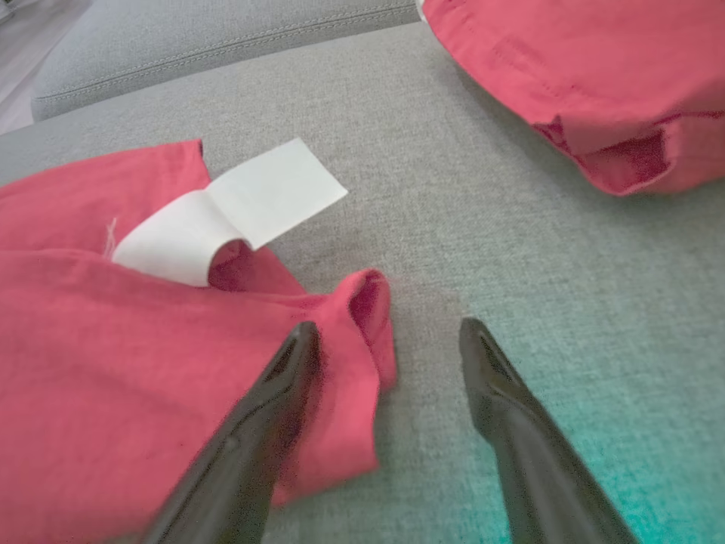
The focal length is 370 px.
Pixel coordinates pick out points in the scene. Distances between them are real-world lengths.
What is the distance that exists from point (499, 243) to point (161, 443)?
0.356 ft

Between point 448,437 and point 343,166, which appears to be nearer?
point 448,437

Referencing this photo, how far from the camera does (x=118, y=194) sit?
0.134 meters

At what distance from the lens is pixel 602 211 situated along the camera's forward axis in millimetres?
116

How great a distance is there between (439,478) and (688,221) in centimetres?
10.8

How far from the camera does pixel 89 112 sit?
0.814 feet

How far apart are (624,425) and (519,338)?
3.1 centimetres

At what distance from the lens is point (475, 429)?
85mm

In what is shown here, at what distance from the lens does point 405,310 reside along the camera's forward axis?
0.350 feet

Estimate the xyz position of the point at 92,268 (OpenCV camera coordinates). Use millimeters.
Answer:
(-77, -1, 110)

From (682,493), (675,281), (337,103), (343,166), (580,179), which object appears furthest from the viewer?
(337,103)

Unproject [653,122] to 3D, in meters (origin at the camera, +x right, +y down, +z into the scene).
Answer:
(0.076, -0.039, 0.094)

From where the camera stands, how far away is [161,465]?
88mm

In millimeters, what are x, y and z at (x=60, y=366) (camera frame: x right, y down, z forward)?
(-80, 25, 99)

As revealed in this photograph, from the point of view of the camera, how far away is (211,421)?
92 mm

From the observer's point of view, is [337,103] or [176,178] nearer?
[176,178]

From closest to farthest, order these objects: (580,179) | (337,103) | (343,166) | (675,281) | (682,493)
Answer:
1. (682,493)
2. (675,281)
3. (580,179)
4. (343,166)
5. (337,103)

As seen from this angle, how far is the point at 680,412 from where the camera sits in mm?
79

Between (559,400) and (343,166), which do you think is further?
(343,166)

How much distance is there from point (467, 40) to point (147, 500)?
188 mm

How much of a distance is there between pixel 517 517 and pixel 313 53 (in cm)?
26.6

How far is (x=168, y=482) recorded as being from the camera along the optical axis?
8.5cm

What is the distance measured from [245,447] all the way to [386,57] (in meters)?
0.211
